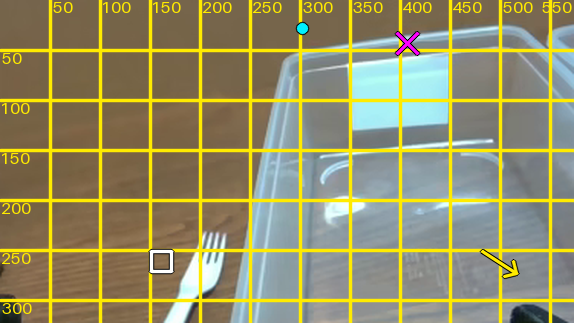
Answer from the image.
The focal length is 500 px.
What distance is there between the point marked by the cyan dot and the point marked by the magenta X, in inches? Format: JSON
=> {"result_in": 9.3}
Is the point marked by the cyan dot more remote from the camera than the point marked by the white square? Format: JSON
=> {"result": true}
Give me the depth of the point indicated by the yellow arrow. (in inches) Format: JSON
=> {"result_in": 12.3}
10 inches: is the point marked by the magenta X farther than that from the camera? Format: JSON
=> {"result": true}
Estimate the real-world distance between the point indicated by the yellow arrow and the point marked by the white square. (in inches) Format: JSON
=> {"result_in": 9.5}
